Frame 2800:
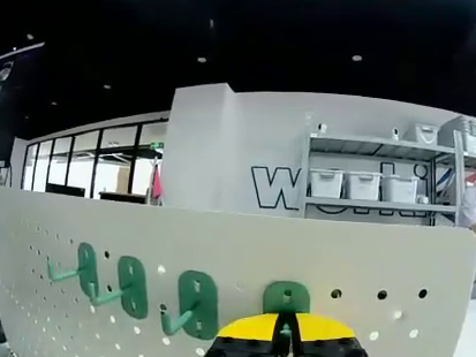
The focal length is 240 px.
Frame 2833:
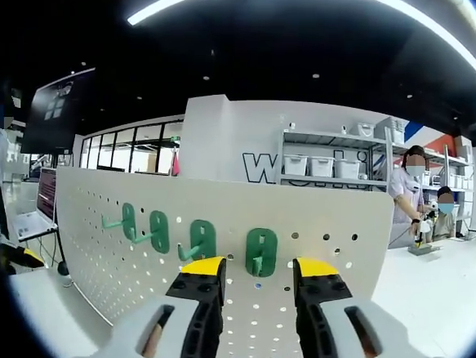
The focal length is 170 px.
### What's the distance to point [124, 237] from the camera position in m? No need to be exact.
Roughly 0.2m.

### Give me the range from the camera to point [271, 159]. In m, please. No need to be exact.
Roughly 2.6m.

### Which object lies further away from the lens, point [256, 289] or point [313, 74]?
Point [313, 74].

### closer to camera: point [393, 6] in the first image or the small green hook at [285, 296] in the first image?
The small green hook at [285, 296] in the first image.

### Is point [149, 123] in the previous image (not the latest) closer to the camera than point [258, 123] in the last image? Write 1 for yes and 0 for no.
0

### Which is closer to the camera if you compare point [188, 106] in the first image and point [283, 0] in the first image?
Point [283, 0] in the first image.

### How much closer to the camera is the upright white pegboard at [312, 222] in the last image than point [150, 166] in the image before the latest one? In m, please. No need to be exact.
3.7m.

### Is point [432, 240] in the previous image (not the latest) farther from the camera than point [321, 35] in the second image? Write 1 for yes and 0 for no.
0

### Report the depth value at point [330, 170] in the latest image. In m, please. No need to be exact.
Roughly 1.9m.

